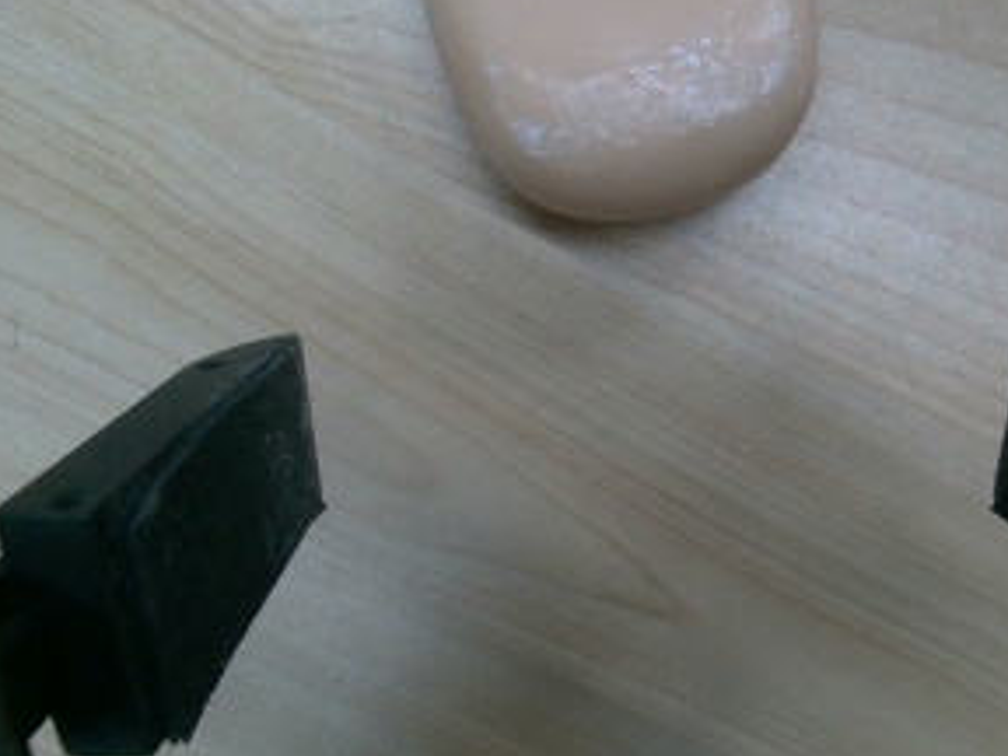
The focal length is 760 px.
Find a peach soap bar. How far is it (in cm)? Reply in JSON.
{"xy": [628, 33], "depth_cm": 10.2}
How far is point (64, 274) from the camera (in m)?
0.128
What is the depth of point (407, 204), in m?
0.128
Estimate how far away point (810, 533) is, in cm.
13.3
